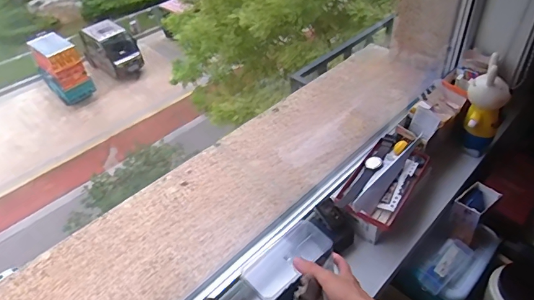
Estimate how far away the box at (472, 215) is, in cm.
78.0
